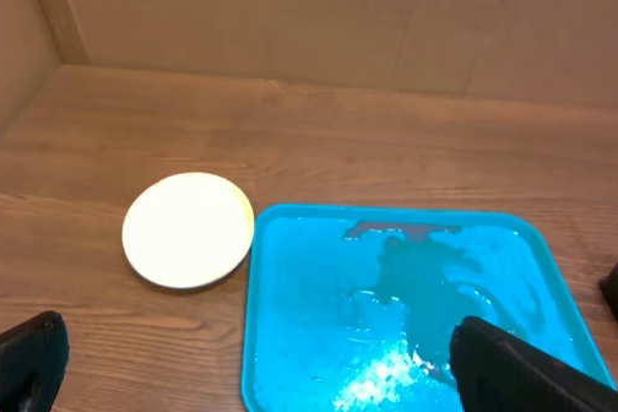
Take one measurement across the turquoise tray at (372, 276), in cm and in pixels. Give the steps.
Actual span ≈ 41.4 cm
Edges: (246, 308), (575, 306)
Span in the image = √((575 − 246)² + (308 − 306)²) = 329 px
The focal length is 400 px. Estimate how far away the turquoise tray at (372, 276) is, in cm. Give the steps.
Depth = focal length × actual span / span in the image = 400 × 41.4 / 329 = 50.3 cm
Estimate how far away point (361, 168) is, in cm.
67.8
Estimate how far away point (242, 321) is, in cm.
50.3
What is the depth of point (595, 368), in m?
0.451
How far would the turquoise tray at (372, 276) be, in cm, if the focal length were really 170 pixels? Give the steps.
Depth = focal length × actual span / span in the image = 170 × 41.4 / 329 = 21.4 cm
